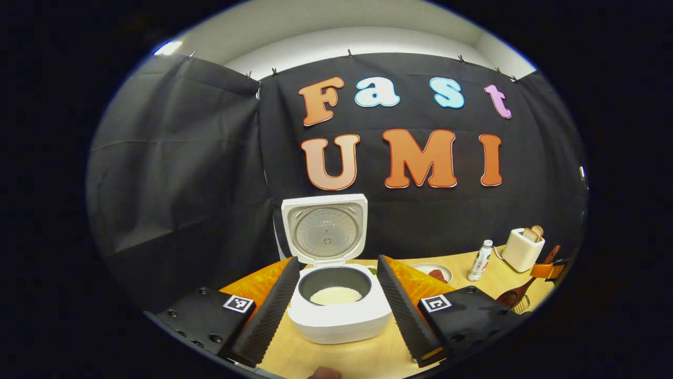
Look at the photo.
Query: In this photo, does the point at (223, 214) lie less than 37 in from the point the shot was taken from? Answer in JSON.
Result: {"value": true}
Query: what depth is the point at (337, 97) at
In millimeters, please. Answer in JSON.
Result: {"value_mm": 789}
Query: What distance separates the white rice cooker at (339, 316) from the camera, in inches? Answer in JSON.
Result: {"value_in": 10.2}
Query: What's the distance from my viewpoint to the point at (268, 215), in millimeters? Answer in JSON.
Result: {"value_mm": 1019}
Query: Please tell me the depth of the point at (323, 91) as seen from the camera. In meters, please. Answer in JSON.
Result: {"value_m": 0.829}
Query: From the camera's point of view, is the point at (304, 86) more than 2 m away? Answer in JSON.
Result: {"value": false}
